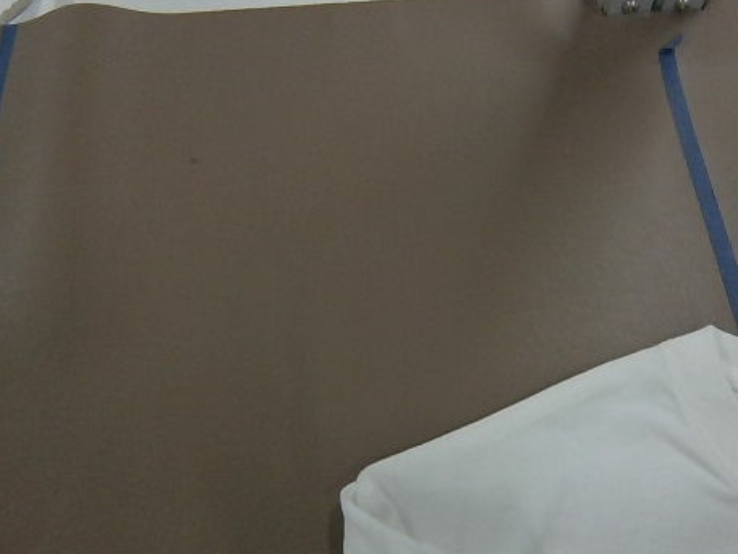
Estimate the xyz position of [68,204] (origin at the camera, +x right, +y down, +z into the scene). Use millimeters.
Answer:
(-163, -39, 417)

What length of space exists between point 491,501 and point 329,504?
0.071 m

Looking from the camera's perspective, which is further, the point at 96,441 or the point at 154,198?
the point at 154,198

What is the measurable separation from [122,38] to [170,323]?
0.204 meters

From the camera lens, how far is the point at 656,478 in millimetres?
326

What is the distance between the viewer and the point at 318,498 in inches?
13.02

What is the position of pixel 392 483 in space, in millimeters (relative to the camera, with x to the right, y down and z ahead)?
(10, 91, 330)

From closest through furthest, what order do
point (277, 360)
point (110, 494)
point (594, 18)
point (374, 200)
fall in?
1. point (110, 494)
2. point (277, 360)
3. point (374, 200)
4. point (594, 18)

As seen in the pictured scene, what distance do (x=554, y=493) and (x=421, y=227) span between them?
0.152 metres

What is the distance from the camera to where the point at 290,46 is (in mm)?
468

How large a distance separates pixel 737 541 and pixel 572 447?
78 millimetres

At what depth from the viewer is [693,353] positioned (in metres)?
0.353

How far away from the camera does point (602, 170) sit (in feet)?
1.346

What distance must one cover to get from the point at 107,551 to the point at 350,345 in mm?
140

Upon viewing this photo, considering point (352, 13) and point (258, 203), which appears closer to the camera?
point (258, 203)

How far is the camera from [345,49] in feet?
1.527

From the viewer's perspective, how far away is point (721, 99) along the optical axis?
431mm

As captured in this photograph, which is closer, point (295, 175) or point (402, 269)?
point (402, 269)

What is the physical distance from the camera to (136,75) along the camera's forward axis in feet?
1.516

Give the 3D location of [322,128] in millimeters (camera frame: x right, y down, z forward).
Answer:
(-26, -85, 436)

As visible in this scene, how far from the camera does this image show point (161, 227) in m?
0.407

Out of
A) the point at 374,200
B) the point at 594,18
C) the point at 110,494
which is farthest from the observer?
the point at 594,18

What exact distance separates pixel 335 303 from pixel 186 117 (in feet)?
0.500
